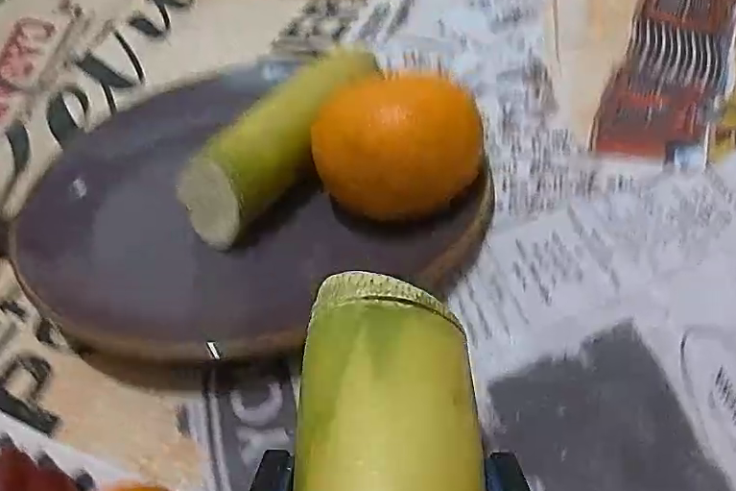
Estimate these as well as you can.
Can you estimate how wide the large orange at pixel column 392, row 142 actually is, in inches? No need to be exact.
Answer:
About 2 in, judging by the image.
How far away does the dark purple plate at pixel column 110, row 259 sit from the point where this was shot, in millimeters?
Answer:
Approximately 210 mm.
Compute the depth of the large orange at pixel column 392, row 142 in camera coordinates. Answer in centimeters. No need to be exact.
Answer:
Maybe 19 cm.
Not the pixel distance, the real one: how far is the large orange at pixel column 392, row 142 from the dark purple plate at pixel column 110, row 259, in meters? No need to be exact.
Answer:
Somewhere around 0.12 m.
